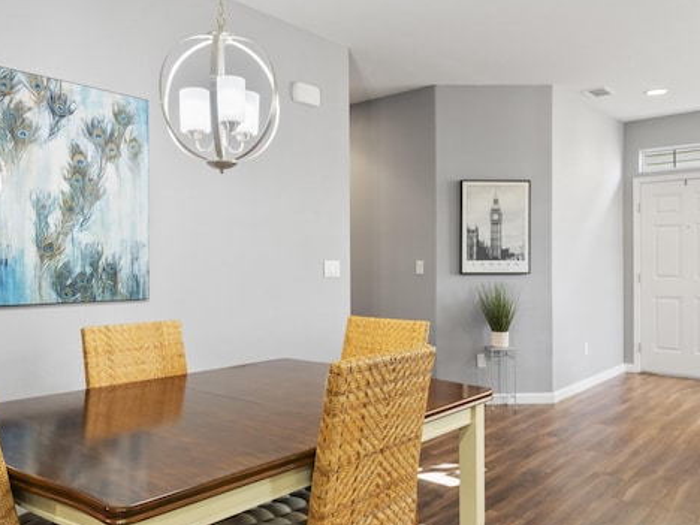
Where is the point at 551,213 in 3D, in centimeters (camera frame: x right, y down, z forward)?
(167, -41, 525)

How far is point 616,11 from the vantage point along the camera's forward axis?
368 centimetres

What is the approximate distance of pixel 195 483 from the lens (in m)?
1.22

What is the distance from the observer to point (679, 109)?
242 inches

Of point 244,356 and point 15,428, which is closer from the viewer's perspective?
point 15,428

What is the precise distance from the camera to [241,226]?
3.48 meters

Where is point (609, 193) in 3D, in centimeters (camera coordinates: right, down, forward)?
(259, -69, 633)

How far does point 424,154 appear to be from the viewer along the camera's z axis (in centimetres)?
524

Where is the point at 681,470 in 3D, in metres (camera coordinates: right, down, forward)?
(1.83, 1.15, 3.55)

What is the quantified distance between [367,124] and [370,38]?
5.52ft

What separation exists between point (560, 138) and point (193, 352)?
3.72 meters

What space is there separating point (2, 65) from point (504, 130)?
3.90m

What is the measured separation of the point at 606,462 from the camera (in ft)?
12.1

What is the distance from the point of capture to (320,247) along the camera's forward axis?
400 centimetres

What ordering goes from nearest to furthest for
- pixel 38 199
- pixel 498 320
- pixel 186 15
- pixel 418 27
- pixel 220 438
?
1. pixel 220 438
2. pixel 38 199
3. pixel 186 15
4. pixel 418 27
5. pixel 498 320

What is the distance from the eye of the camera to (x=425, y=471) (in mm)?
3450

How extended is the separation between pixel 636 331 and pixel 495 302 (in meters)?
2.45

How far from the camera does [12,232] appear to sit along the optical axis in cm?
247

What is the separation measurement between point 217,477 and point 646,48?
169 inches

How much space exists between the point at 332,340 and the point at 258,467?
108 inches

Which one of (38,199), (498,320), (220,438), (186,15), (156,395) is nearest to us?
(220,438)

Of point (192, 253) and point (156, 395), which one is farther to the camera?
point (192, 253)
